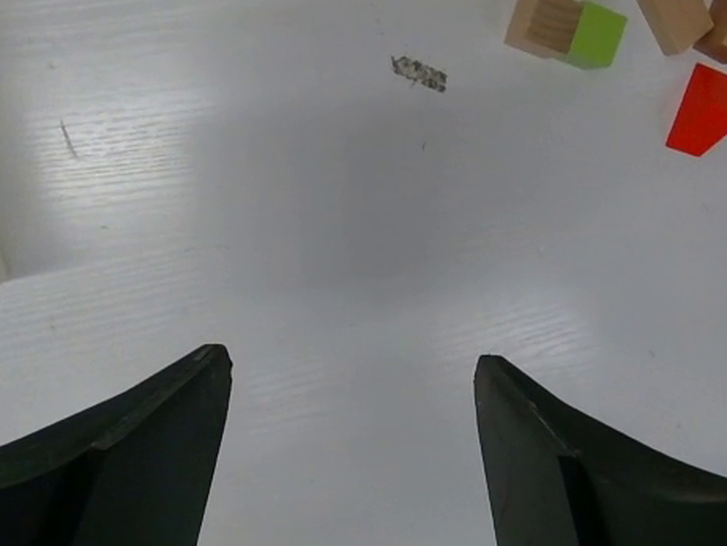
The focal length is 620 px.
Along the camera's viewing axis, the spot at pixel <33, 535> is 6.8cm out.
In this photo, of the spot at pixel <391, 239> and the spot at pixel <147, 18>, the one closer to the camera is the spot at pixel <147, 18>.
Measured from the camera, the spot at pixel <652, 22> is 33.3cm away.
